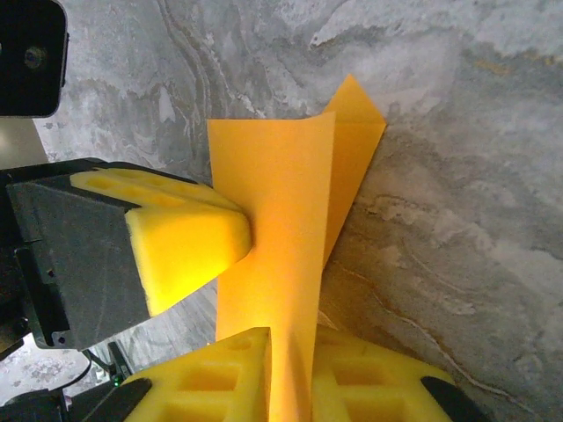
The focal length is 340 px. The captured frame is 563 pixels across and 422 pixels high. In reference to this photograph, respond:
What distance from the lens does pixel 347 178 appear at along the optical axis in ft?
0.268

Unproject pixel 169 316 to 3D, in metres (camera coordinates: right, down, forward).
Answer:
(-0.079, 0.073, 0.240)

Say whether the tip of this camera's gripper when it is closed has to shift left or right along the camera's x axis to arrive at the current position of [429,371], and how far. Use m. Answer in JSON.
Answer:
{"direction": "right", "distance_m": 0.027}

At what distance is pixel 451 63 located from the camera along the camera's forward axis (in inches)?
2.38

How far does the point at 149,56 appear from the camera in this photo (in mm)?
177

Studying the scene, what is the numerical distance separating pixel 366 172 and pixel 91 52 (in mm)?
296

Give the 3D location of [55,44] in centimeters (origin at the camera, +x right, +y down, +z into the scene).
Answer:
(-8.6, -6.4, 12.9)

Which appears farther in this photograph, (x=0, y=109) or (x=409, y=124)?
(x=0, y=109)

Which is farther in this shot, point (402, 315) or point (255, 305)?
point (255, 305)

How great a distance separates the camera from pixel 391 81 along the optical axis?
0.071 meters

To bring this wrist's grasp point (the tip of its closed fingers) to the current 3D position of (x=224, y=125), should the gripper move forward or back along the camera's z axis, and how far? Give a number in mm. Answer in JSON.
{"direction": "forward", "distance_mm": 30}

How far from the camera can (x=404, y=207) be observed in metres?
0.074

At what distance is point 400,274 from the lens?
7.8cm

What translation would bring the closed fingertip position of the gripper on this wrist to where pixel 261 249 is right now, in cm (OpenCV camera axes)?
(-0.8, -2.3, 1.9)

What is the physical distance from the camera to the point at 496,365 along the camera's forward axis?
0.210ft

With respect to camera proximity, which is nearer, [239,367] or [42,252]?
[239,367]

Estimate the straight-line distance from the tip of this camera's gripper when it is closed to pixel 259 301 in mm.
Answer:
27

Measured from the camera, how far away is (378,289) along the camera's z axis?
8.4 centimetres

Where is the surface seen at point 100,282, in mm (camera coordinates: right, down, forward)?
(-56, 22, 105)

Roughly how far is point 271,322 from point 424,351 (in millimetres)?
49

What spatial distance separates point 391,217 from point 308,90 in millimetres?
40

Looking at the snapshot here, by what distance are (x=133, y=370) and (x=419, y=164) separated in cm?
46.1

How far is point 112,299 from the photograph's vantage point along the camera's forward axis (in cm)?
10.6

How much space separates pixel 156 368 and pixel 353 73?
7.6 centimetres

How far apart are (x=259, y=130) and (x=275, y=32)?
2.8 centimetres
